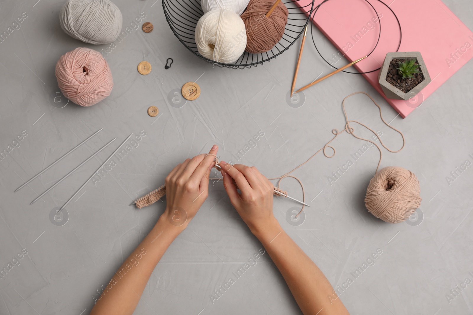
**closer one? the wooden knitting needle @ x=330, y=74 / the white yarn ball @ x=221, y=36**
the white yarn ball

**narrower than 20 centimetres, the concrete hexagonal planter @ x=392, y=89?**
yes

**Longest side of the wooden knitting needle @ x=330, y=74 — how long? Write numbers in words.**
fifteen centimetres

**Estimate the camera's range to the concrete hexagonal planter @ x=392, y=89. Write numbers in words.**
sixty-six centimetres

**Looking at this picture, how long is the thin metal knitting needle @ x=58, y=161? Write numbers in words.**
twenty centimetres

